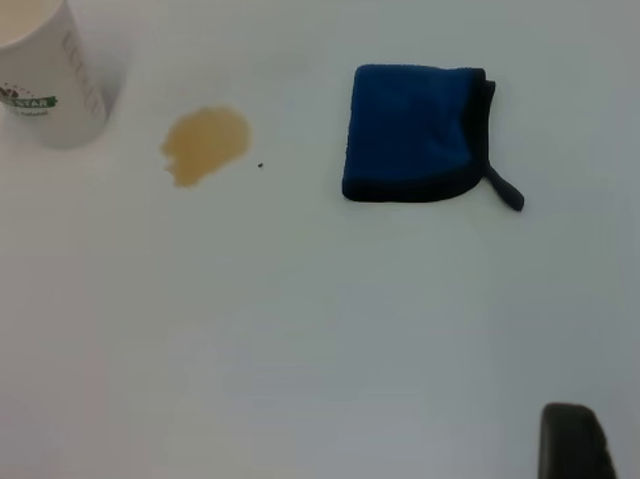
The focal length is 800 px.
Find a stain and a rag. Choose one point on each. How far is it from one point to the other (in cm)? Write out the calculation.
Stain: at (206, 142), depth ≈ 60.9 cm
Rag: at (412, 133), depth ≈ 59.6 cm
Offset in the image plane ≈ 15.7 cm
Depth offset = 60.9 − 59.6 = 1.3 cm
Straight-line distance = √(offset in the image plane² + depth offset²) = √(15.7² + 1.3²) = 15.8 cm
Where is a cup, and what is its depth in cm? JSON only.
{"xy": [46, 57], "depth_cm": 53.3}
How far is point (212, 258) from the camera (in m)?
0.56
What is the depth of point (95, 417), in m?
0.50
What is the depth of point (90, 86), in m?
0.59
